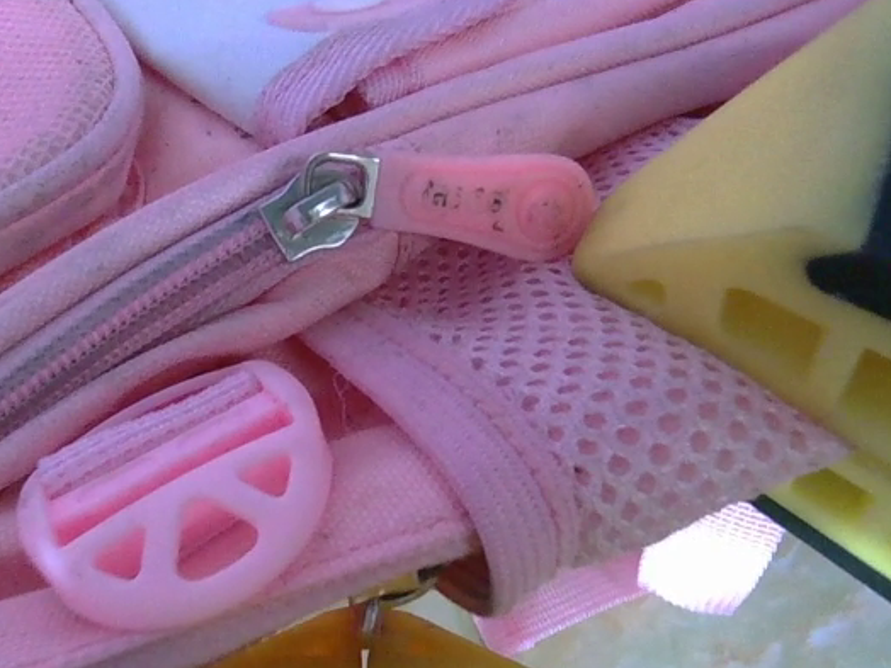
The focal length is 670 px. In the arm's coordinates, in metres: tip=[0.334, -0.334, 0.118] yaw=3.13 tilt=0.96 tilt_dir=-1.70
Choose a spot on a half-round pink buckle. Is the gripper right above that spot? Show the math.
Half-round pink buckle: pixel (175, 497)
Where the gripper would land: (364, 607)
Offset right in the picture ≈ -0.024 m
Offset up in the picture ≈ 0.005 m
Picture right, in the arm's axes = (cos(yaw), sin(yaw)) = (cos(3.13), sin(3.13)) = (-1.000, 0.012)
Picture up, in the arm's axes = (-sin(yaw), cos(yaw)) = (-0.012, -1.000)
Move = offset right × picture right + offset up × picture up = -0.024 × (-1.000, 0.012) + 0.005 × (-0.012, -1.000) = (0.024, -0.005) m
Goal = tip + move = (0.334, -0.334) + (0.024, -0.005) = (0.358, -0.339) m
Length of the move = √(0.024² + (-0.005)²) = 0.025 m
Lined up (within 0.02 m)? 0.025 ≥ 0.02, so no
